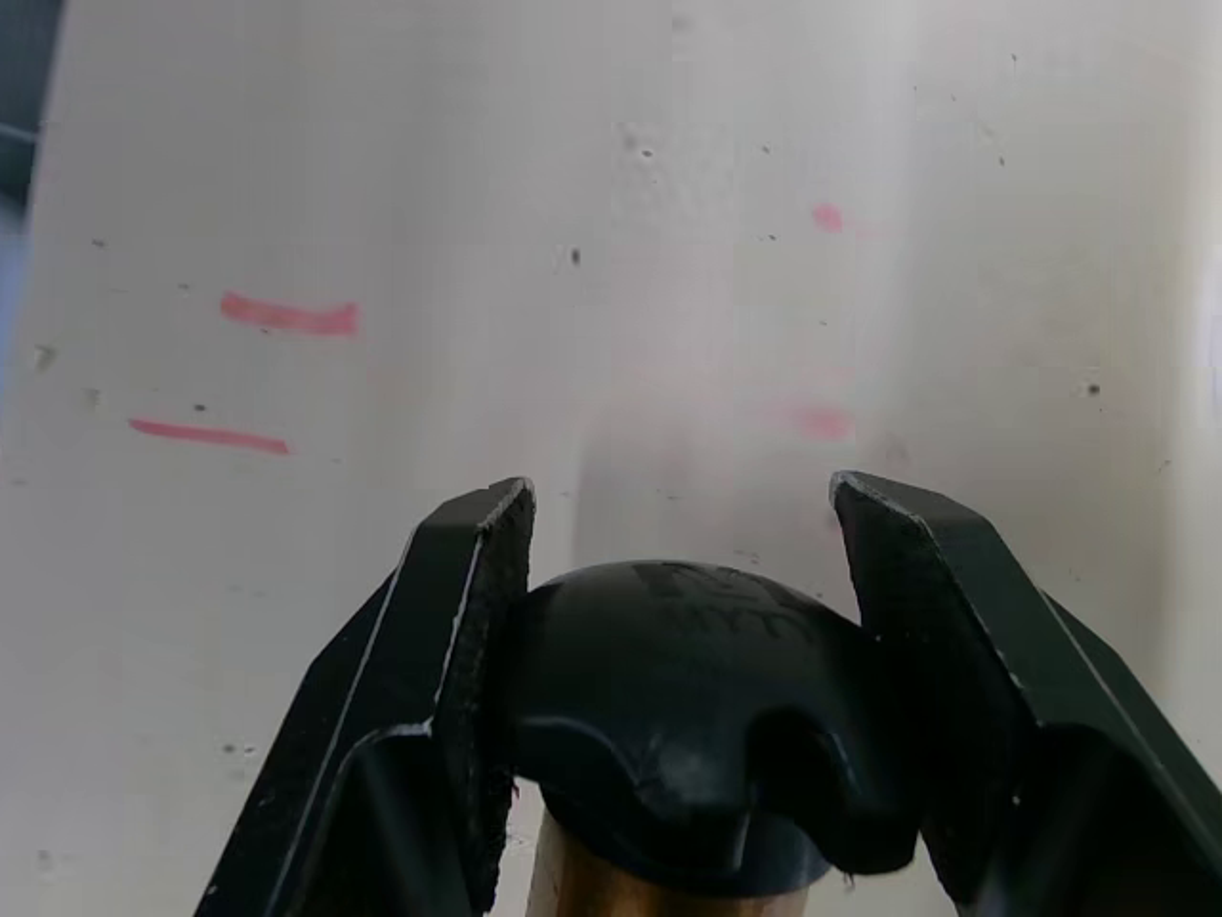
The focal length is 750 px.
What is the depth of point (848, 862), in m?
0.063
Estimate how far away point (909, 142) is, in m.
0.138
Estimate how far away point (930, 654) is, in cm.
6.9
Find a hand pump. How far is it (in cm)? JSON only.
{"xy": [669, 726], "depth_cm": 6.2}
